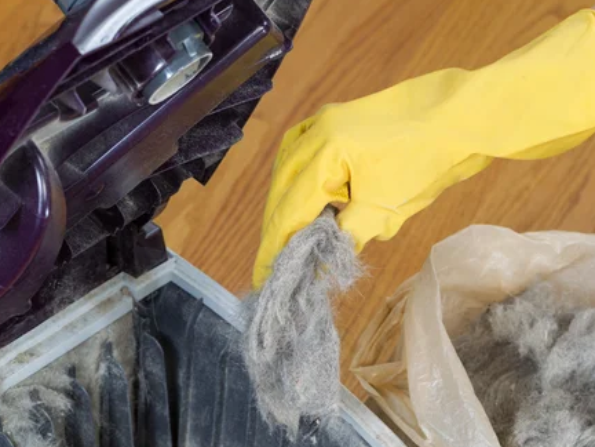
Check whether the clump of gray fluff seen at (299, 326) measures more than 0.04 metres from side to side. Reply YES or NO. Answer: YES
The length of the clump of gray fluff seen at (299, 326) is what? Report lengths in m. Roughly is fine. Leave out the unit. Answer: 0.14
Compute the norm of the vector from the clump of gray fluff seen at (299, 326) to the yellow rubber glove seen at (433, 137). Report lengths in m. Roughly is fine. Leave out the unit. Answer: 0.16
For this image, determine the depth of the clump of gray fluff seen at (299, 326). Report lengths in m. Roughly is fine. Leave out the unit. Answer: 1.08
